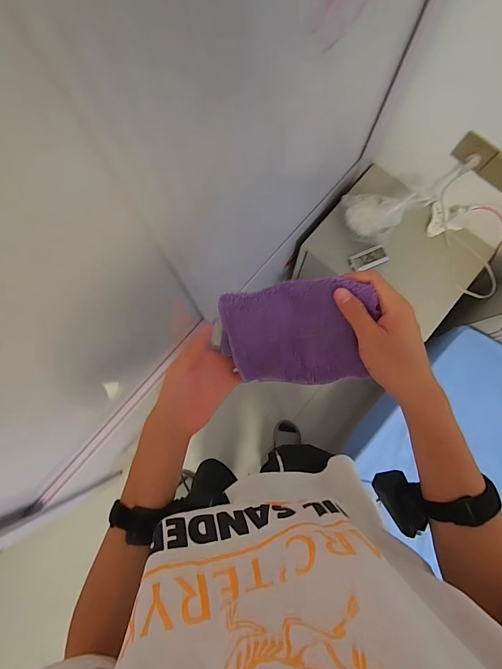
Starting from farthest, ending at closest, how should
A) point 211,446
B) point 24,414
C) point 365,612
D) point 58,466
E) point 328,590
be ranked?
point 211,446, point 58,466, point 24,414, point 328,590, point 365,612

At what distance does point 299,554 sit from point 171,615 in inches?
4.40

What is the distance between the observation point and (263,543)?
0.321 m

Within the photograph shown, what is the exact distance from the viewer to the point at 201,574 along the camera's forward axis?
306mm

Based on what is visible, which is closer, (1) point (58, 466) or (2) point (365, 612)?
(2) point (365, 612)

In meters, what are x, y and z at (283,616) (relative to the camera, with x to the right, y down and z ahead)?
(0.023, 0.194, 0.242)

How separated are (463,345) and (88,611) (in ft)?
3.575

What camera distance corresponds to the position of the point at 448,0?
2.179ft

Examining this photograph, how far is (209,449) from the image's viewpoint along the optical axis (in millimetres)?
1381

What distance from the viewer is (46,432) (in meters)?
0.845

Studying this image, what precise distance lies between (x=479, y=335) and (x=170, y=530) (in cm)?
105.0

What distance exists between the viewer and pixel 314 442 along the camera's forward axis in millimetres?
1368

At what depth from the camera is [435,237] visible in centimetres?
109.7

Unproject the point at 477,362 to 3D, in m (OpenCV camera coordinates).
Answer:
(0.675, 0.083, 1.047)

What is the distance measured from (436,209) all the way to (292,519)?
1.082m

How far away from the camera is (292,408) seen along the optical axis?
1.411 meters

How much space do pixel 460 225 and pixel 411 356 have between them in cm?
94.6

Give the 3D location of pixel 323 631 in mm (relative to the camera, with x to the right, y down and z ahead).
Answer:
(47, 191, 225)

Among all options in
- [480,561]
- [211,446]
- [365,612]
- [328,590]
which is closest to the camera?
[365,612]

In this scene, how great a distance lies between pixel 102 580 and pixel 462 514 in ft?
1.186

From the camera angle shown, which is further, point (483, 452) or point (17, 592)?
point (17, 592)

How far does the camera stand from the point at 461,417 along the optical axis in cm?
105.7

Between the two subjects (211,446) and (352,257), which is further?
(211,446)
